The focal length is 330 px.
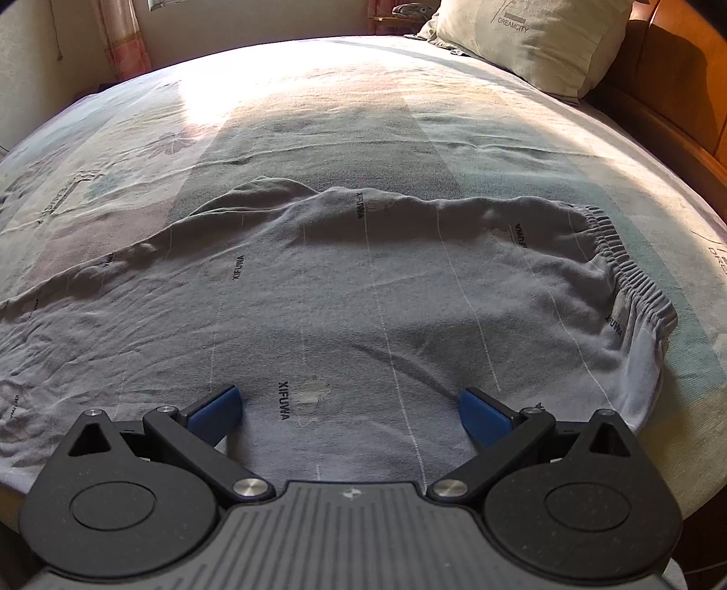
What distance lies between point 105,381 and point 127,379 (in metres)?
0.02

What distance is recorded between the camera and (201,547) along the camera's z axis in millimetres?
39

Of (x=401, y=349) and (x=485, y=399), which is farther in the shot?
(x=401, y=349)

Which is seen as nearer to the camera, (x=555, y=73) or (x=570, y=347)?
(x=570, y=347)

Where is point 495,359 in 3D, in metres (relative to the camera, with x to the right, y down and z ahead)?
(0.070, 0.024, 0.155)

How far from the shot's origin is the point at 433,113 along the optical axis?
371 mm

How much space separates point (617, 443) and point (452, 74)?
0.69 m

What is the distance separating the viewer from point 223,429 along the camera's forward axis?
11.4 centimetres

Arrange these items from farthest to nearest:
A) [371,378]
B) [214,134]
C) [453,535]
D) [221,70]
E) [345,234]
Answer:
[221,70] > [214,134] > [345,234] > [371,378] > [453,535]

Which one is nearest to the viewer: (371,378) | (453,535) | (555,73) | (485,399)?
(453,535)

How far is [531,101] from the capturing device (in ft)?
1.46

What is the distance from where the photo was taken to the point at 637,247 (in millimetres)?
208

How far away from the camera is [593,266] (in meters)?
0.17

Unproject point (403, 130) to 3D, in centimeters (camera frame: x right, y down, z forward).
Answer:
(5.7, -19.9, 33.2)

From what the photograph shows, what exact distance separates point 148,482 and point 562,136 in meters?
0.52

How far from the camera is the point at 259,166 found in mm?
283

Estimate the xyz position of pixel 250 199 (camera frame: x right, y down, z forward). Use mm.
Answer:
(-72, -80, 226)

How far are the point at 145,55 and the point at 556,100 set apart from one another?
8.612ft

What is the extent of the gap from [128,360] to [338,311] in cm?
12.3

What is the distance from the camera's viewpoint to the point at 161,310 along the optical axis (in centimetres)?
17.9

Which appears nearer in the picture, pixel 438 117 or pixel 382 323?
pixel 382 323

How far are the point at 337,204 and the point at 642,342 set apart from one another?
0.676 feet

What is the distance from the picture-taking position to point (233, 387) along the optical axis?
0.14 m
